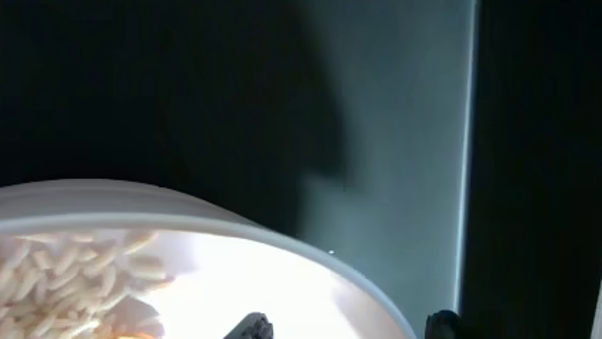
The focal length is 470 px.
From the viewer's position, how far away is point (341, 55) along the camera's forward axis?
0.108 metres

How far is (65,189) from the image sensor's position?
0.092m

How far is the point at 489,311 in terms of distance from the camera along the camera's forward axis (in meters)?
0.138

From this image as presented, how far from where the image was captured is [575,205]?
0.347 ft

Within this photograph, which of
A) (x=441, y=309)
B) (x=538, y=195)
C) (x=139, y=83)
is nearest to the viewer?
(x=139, y=83)

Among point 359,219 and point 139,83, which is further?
point 359,219

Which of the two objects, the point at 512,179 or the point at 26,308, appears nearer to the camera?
the point at 26,308

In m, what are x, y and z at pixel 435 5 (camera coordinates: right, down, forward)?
(0.034, -0.041, 0.113)

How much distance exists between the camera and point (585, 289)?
0.353 ft

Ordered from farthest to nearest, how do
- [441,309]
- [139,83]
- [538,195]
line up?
[441,309], [538,195], [139,83]

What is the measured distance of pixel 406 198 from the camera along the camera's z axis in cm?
12.8

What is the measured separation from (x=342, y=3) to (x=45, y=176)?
0.071m

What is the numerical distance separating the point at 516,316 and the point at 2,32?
139mm

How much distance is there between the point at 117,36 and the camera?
0.296 ft

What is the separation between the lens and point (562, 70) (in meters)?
0.102

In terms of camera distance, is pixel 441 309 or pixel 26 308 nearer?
pixel 26 308

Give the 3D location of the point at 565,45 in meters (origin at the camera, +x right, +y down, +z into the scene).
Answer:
(0.060, -0.028, 0.100)

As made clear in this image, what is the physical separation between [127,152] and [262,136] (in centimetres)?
2.8

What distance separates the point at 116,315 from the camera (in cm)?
10.3

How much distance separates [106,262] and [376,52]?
76 millimetres

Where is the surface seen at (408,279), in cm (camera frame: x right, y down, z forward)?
(3.2, 3.3, 13.7)

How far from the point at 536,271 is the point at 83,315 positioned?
0.110m
